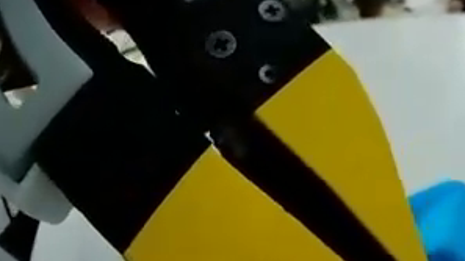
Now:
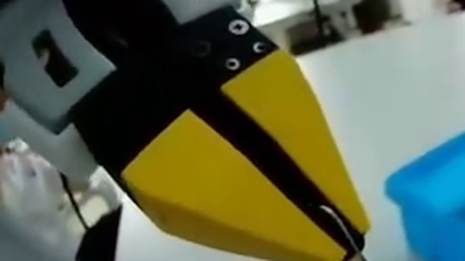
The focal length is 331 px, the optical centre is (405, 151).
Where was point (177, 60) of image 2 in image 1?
on the gripper
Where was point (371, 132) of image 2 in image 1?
hidden
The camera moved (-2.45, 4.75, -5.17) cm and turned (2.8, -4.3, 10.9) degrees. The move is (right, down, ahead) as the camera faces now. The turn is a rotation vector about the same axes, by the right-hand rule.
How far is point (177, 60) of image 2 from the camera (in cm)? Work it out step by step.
Same point in image 1: it moves with the camera, so can't triangulate
Depth by eye ~ 6.5 cm
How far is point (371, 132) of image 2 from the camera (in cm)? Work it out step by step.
Same point in image 1: hidden, so can't triangulate
Depth by eye ~ 37.7 cm
